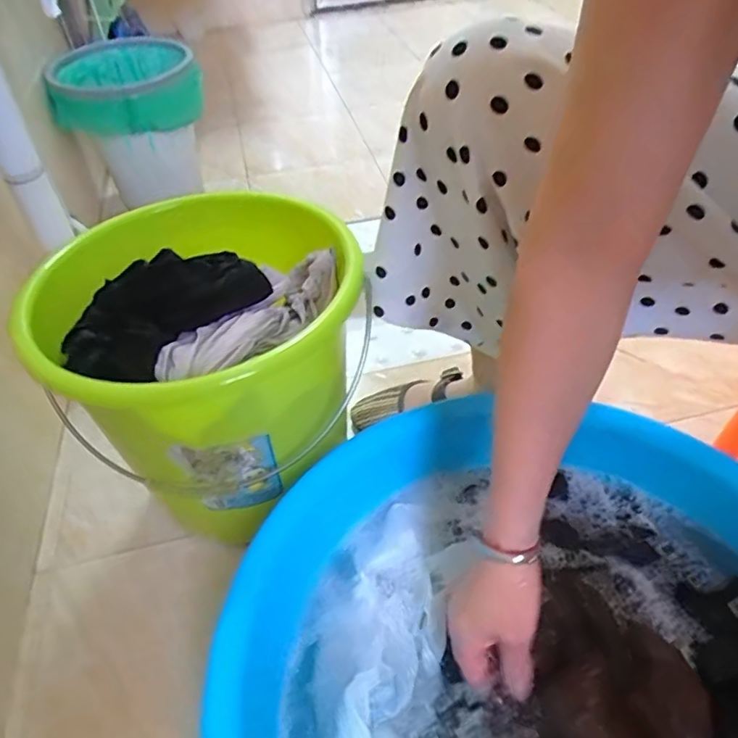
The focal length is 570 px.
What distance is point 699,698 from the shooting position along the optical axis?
400 mm

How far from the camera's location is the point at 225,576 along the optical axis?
62.8cm

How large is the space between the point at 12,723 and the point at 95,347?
0.367m

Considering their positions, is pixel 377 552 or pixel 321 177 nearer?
pixel 377 552

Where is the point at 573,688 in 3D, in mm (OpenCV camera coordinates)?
(146, 228, 405)

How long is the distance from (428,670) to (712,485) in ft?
1.031

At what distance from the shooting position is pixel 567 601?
1.593ft

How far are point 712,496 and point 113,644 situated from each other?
60.7cm

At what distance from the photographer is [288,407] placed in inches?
19.69

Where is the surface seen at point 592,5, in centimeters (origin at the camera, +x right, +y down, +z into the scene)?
(10.7, -17.4, 27.2)

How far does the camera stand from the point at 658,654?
43.9 centimetres

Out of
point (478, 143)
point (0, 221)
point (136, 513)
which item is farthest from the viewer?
point (0, 221)

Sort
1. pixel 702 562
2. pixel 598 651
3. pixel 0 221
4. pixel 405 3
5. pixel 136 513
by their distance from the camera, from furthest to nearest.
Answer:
pixel 405 3 → pixel 0 221 → pixel 136 513 → pixel 702 562 → pixel 598 651

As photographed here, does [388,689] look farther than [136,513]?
No

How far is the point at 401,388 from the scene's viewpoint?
774mm

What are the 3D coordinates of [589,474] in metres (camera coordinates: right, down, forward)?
(0.223, 0.107, 0.575)

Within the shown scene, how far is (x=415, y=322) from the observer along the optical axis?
56.7 centimetres

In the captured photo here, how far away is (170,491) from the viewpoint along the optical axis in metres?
0.550

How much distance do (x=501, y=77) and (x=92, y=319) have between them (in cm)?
41.2

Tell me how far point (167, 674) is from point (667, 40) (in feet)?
2.064

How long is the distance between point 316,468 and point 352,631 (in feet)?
0.473

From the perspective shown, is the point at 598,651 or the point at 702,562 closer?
the point at 598,651

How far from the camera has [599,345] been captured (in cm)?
36.6
